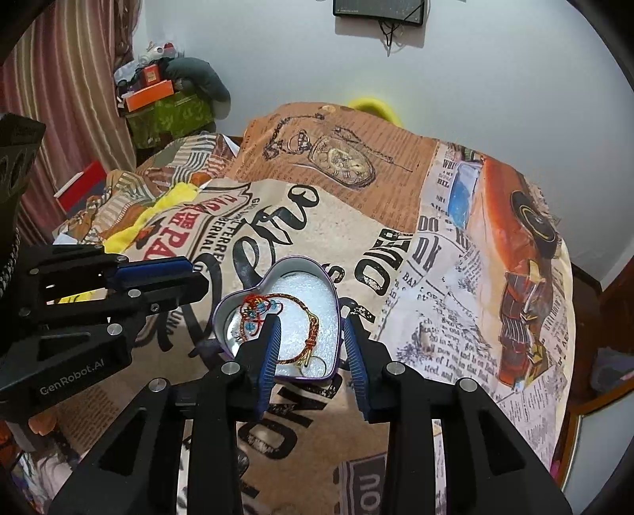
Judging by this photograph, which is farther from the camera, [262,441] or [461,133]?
[461,133]

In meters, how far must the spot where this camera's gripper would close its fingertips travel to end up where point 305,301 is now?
0.067

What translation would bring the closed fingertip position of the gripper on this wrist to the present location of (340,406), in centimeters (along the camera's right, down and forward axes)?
(2.1, 6.6, 2.3)

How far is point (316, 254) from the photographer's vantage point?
0.247 metres

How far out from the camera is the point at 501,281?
295 millimetres

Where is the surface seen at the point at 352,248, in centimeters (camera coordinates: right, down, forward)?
(4.8, -1.5, 26.4)

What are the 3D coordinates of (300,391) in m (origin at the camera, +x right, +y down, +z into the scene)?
(-0.006, 0.101, 0.173)

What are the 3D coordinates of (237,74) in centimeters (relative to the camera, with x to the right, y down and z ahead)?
(-43.1, -112.4, 110.2)

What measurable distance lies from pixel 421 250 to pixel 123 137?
1.815 m

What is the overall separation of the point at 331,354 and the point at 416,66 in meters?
1.209

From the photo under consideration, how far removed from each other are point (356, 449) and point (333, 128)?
1.745 ft

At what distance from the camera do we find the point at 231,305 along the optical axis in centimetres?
18.8

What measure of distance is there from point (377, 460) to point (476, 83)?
1289mm

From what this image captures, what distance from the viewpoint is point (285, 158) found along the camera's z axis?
0.392 metres

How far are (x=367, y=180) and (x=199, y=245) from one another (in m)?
0.294

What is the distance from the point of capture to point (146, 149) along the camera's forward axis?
4.135 ft

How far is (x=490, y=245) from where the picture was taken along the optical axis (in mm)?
357

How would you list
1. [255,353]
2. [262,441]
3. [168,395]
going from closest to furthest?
[168,395], [255,353], [262,441]

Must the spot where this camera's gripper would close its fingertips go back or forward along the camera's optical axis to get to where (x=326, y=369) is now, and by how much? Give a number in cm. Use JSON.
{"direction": "forward", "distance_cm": 3.3}

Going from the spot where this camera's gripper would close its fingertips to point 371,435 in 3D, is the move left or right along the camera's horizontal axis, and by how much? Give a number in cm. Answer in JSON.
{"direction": "right", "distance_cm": 4.1}

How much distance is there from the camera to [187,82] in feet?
3.252

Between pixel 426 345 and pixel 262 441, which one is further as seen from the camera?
pixel 426 345

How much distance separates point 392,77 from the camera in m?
0.850

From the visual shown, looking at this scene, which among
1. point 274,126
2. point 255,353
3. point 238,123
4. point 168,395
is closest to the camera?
point 168,395

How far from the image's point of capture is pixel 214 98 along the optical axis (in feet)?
4.006

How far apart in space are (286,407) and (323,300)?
0.091m
